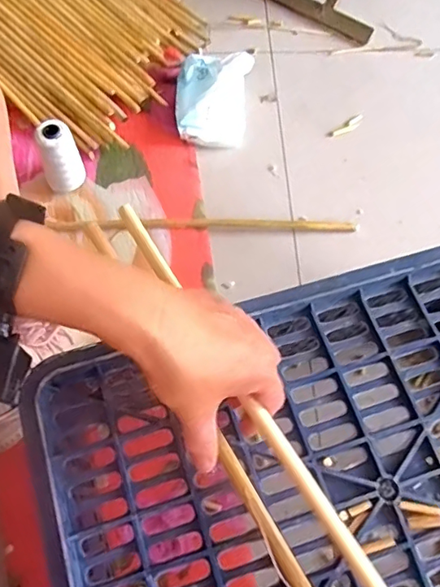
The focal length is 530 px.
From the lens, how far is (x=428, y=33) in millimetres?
925

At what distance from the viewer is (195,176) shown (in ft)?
2.619

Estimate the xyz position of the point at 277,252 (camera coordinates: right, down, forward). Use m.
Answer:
(0.083, -0.060, 0.771)

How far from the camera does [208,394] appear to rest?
30.8 cm

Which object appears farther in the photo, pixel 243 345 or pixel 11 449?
pixel 11 449

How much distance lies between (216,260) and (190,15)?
0.449 meters

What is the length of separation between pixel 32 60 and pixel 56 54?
0.124ft

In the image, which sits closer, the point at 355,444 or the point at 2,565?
the point at 355,444

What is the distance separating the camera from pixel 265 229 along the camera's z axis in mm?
774

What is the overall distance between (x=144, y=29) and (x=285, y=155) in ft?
1.009

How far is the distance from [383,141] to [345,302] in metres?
0.488

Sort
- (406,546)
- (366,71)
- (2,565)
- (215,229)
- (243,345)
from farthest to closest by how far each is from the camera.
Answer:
1. (366,71)
2. (215,229)
3. (2,565)
4. (406,546)
5. (243,345)

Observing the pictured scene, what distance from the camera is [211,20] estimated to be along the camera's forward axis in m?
0.895

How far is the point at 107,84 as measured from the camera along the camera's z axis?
2.595 feet

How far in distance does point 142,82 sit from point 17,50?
19.4 centimetres

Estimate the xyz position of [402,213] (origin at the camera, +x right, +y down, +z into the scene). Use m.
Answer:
(0.277, -0.122, 0.811)

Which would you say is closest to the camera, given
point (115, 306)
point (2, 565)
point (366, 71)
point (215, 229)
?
point (115, 306)

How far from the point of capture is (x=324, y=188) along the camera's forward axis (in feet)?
2.662

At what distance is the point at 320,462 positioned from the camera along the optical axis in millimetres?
399

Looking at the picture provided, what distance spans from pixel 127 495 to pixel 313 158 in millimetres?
607

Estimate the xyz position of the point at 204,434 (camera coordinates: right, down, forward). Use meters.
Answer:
(-0.010, 0.086, 0.330)

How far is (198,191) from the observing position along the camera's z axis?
78.8 centimetres

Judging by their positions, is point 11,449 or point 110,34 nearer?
point 11,449
